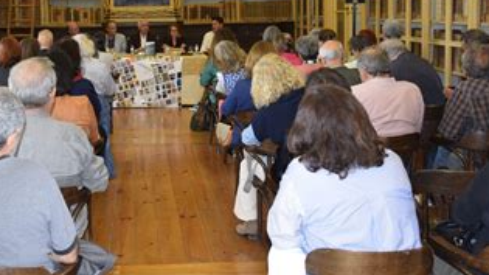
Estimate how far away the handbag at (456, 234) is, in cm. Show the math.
Edges: (436, 225), (477, 243)
Real size ≈ 16.3 cm
Size in the image = √((477 − 436)² + (243 − 225)²) = 45 px
Focal length ≈ 660 px
Depth = focal length × real size ÷ size in the image = 660 × 16.3 ÷ 45 = 239.1 cm
